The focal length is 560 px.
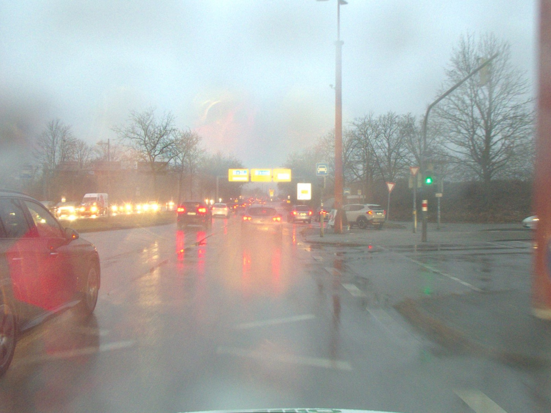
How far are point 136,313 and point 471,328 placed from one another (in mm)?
4421

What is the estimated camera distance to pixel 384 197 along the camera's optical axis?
4009cm

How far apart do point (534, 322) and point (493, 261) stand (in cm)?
78

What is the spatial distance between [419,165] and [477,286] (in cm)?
2092

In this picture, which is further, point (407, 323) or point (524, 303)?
point (407, 323)

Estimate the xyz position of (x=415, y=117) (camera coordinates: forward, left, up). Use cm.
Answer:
(3073, -771, 471)

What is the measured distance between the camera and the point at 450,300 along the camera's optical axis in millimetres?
8869

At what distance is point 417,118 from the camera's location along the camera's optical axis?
30.7 metres

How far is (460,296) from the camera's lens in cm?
924

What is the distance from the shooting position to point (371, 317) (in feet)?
26.8

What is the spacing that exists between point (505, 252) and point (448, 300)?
2.29 metres

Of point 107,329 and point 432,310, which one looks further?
point 432,310

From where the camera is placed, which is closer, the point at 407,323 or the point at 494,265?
the point at 494,265

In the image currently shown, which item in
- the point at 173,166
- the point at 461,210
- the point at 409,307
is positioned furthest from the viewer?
the point at 173,166

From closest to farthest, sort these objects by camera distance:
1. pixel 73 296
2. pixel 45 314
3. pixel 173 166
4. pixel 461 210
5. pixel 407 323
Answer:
pixel 45 314 < pixel 73 296 < pixel 407 323 < pixel 461 210 < pixel 173 166

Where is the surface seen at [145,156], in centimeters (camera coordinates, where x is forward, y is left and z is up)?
(5594, 1318, 486)

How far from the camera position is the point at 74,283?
683 cm

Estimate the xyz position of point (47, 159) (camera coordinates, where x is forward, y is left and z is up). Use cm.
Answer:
(2571, 1061, 206)

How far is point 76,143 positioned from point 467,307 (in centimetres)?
2194

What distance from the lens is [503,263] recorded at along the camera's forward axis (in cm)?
660

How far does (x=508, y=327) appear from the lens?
6.96 metres

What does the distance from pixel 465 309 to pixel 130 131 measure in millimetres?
54178

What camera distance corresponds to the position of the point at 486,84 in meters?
18.3
